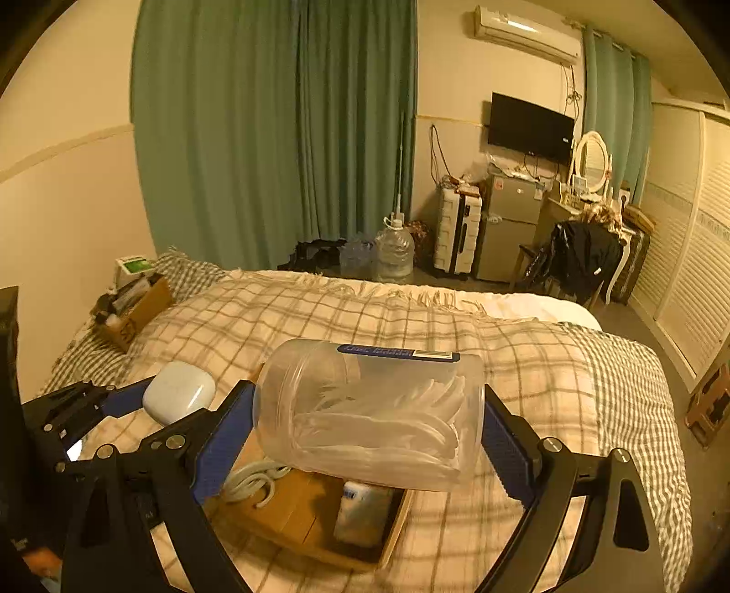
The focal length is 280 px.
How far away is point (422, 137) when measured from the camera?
1.860m

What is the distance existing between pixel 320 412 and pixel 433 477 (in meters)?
0.049

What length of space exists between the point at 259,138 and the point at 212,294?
4.483ft

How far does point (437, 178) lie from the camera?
2019 millimetres

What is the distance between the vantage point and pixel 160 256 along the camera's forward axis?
0.731 meters

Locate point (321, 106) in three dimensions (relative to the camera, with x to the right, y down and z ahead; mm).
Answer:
(-352, -1616, 1839)

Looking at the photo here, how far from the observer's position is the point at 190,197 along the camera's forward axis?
0.998m

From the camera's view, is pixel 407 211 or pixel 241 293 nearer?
pixel 241 293

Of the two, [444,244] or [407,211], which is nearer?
[444,244]

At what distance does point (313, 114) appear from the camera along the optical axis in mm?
1873

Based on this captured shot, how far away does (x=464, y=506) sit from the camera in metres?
0.247

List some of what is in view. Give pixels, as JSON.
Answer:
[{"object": "clear jar", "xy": [370, 411]}]

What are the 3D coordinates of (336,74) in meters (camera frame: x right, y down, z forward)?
(-0.223, -1.855, 1.671)

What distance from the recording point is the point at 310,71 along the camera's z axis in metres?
1.642

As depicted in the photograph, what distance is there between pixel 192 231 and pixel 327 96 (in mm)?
1597

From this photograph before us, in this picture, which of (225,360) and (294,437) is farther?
(225,360)

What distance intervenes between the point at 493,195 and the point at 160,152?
1.882 meters

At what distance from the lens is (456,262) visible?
1943mm
